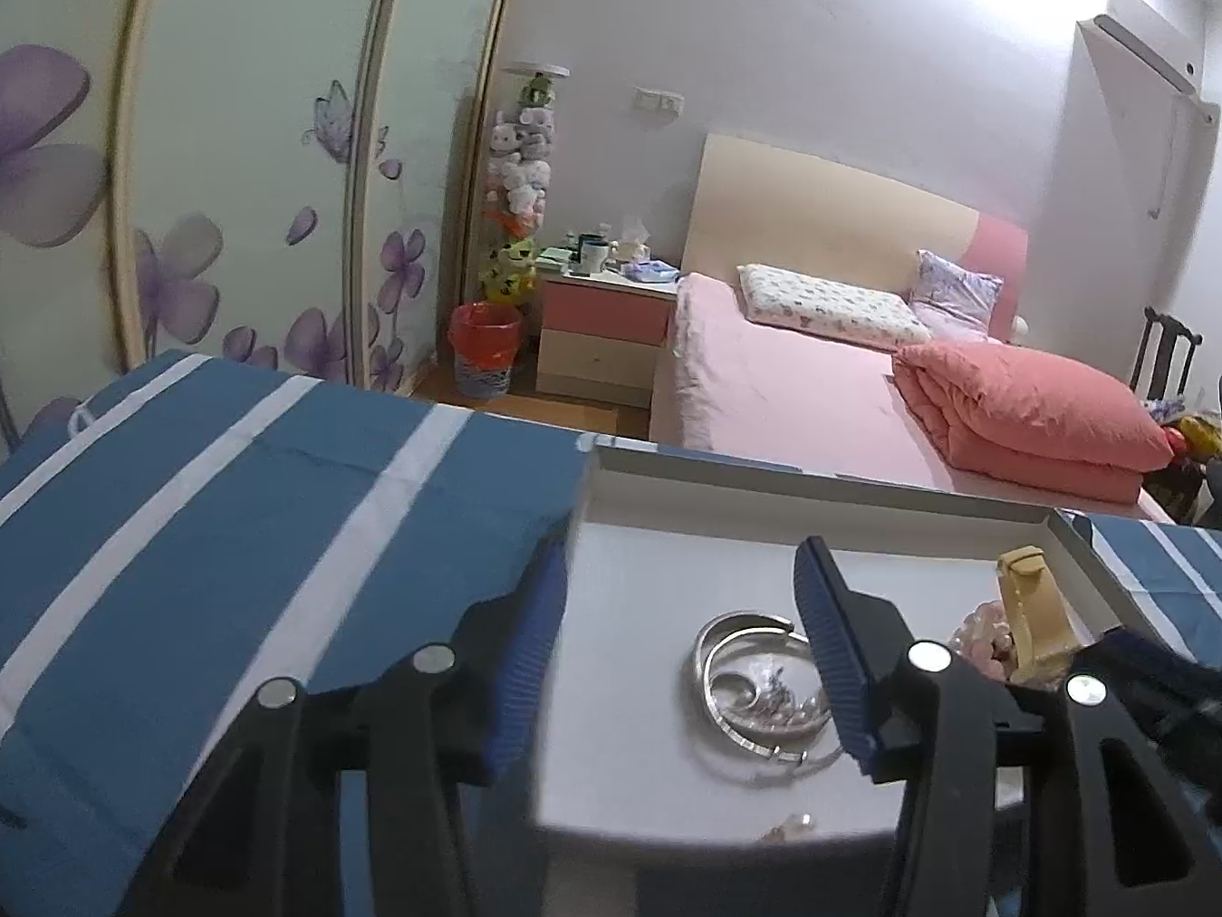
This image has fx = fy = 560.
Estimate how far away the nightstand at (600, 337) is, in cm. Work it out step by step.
Actual size: about 46.6 cm
Edges: (591, 398), (610, 271)
Apparent size = sqrt((610 - 591)^2 + (398 - 271)^2) = 128 px
Depth = focal length * actual size / apparent size = 560 * 46.6 / 128 = 203.9 cm
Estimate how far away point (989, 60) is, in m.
1.761
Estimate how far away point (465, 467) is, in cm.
31.4
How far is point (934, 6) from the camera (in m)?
1.671
